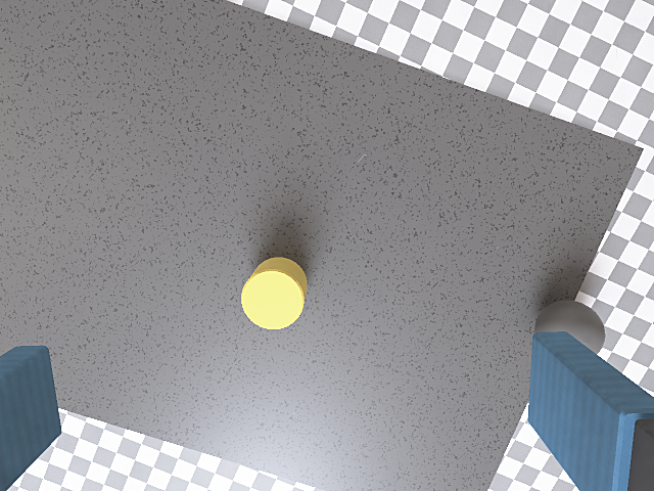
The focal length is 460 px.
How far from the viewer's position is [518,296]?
0.268 meters

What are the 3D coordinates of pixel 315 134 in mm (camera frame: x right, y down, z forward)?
(-7, -61, 253)

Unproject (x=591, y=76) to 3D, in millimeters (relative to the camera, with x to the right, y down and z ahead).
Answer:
(142, -91, 246)

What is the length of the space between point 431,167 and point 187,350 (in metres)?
0.180

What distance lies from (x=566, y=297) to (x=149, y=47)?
0.273 metres

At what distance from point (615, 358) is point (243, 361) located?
224 millimetres

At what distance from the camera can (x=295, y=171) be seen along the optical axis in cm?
25.7

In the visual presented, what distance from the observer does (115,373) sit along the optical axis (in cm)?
28.2

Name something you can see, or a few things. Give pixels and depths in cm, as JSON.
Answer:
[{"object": "cylinder", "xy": [275, 294], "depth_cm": 23.8}, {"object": "ball", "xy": [573, 322], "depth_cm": 23.9}]

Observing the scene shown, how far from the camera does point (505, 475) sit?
29.1 cm

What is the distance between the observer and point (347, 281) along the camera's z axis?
26.8 cm

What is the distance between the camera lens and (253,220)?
10.34 inches

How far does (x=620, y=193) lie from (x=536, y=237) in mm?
51

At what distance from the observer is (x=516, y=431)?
0.285 metres

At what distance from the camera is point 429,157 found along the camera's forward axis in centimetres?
25.5

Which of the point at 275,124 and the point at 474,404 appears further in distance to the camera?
the point at 474,404

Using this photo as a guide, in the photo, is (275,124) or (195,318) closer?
(275,124)
